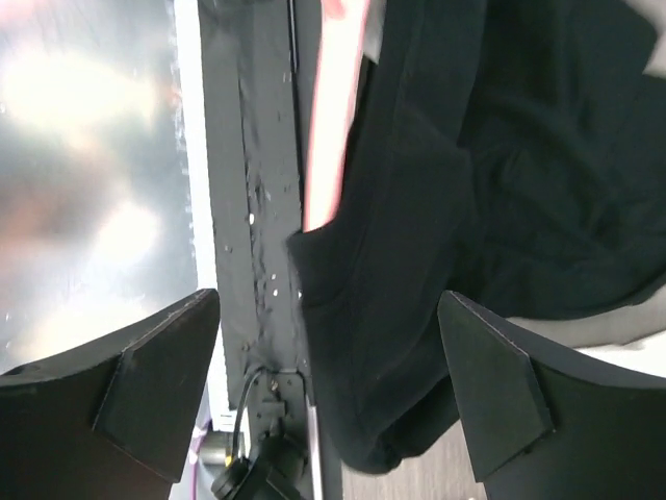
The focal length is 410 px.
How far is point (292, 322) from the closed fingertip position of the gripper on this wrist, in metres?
0.323

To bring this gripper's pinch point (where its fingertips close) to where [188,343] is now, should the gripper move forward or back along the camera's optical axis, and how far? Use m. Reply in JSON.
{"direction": "back", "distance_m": 0.030}

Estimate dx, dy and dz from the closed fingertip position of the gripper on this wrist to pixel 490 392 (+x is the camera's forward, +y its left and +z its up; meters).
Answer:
(-0.049, -0.041, -0.017)

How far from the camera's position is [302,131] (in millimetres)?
451

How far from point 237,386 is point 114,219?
0.247 metres

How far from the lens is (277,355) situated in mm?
467

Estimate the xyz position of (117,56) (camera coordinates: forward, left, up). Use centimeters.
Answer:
(46.6, 25.1, 22.3)

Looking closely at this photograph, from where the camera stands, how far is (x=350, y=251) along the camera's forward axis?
0.490ft

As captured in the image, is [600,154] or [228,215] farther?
[228,215]

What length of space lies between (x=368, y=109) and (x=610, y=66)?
14.06 inches

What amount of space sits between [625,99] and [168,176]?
47.4 centimetres

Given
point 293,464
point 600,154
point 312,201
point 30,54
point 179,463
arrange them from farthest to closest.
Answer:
point 30,54
point 293,464
point 600,154
point 312,201
point 179,463

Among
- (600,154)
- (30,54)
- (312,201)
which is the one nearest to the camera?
(312,201)

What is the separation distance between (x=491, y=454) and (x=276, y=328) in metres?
0.382

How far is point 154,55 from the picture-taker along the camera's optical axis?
1.502ft

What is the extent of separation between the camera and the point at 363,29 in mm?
128

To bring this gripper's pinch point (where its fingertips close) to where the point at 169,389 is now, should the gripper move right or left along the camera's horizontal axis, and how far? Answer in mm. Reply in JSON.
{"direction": "left", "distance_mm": 40}

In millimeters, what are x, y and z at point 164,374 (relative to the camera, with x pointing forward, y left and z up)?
(104, 43, -32)

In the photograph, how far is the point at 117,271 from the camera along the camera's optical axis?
19.29 inches

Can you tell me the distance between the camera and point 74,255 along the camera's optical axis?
498 millimetres

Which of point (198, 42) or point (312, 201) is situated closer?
point (312, 201)

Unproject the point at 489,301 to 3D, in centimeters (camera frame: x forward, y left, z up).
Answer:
(39.9, -15.2, -5.1)

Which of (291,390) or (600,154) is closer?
(600,154)

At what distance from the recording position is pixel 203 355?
13.3 centimetres

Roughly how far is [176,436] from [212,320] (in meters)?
0.042

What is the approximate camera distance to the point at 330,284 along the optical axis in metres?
0.149

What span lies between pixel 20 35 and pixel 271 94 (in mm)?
324
